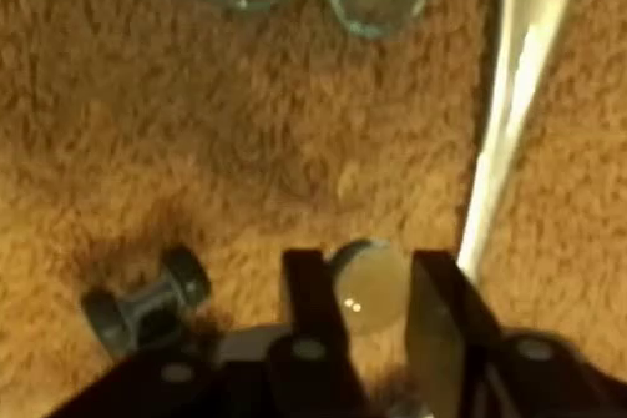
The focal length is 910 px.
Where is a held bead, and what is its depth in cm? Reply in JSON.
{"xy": [375, 288], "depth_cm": 19.6}
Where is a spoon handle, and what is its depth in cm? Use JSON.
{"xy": [532, 0], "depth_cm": 17.7}
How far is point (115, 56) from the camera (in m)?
0.179
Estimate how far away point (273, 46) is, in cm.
17.9
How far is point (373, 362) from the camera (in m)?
0.208
